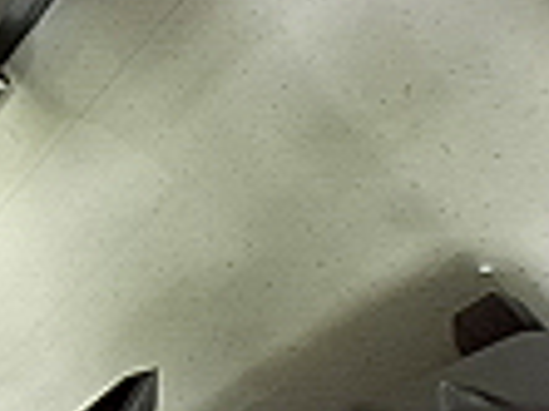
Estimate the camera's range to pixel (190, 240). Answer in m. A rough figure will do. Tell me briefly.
The picture puts pixel (190, 240) at a depth of 0.68 m.

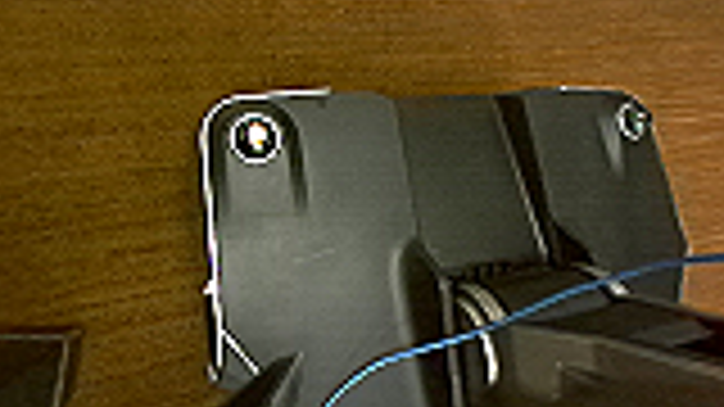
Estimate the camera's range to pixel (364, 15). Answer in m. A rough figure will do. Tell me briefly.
The picture puts pixel (364, 15) at a depth of 0.68 m.

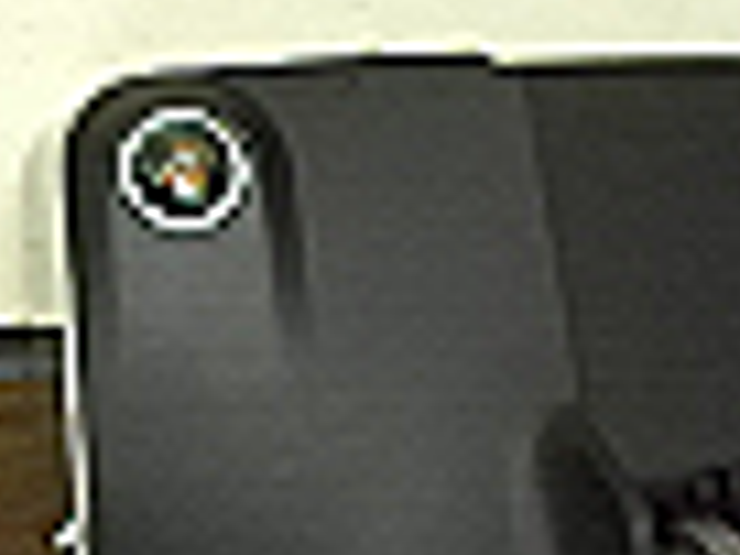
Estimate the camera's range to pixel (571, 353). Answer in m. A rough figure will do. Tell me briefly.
The picture puts pixel (571, 353) at a depth of 0.47 m.

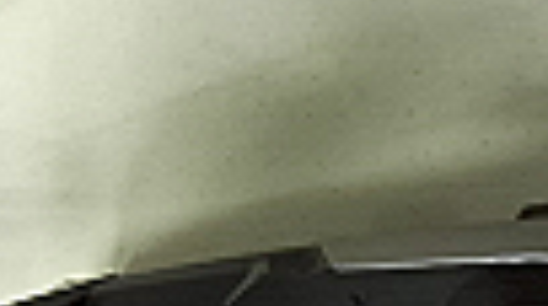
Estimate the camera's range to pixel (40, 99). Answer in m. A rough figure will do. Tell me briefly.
The picture puts pixel (40, 99) at a depth of 0.89 m.

